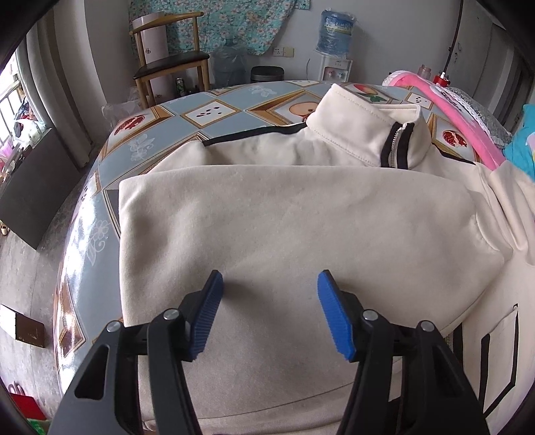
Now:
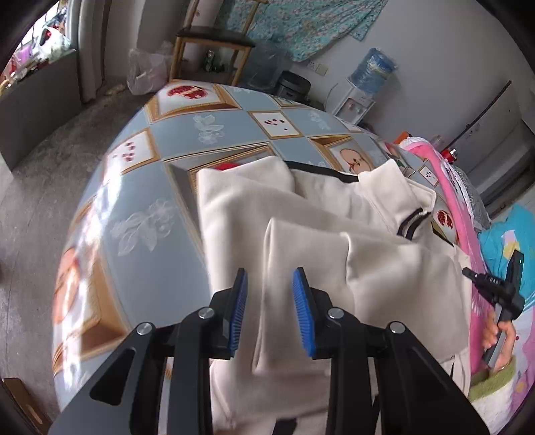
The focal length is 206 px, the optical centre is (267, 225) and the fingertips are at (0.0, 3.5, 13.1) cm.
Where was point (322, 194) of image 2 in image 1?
[255, 155]
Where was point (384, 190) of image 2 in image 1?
[338, 121]
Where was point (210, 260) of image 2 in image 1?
[120, 259]
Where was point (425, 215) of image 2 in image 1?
[407, 129]
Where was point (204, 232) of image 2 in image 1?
[120, 237]
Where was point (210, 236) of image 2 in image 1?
[121, 238]
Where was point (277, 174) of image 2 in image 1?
[188, 156]
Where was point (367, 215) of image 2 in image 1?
[327, 158]
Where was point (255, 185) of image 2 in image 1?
[156, 175]
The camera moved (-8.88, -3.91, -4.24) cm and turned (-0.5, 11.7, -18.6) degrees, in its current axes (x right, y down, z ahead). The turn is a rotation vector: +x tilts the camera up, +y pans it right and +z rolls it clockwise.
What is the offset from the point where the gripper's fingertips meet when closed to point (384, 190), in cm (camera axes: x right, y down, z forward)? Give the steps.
In image 1: (338, 121)
Lens distortion: too large to triangulate
Estimated depth: about 23.7 cm
Right of the camera: about 15.4 cm
Down from the camera: about -4.6 cm
Offset = (right, down, depth) - fingertips = (15.4, -4.6, 23.7) - (0.0, 3.5, 13.1) = (15.4, -8.1, 10.6) cm
Is that point where the fingertips would close? no
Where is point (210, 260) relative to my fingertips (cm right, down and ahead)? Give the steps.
In image 1: (120, 259)
Lens distortion: too large to triangulate
Estimated depth: about 13.6 cm
Right of the camera: about -3.9 cm
Down from the camera: about 2.4 cm
Offset = (right, down, depth) - fingertips = (-3.9, 2.4, 13.6) - (0.0, 3.5, 13.1) = (-3.9, -1.1, 0.5) cm
Is that point where the fingertips would close? maybe
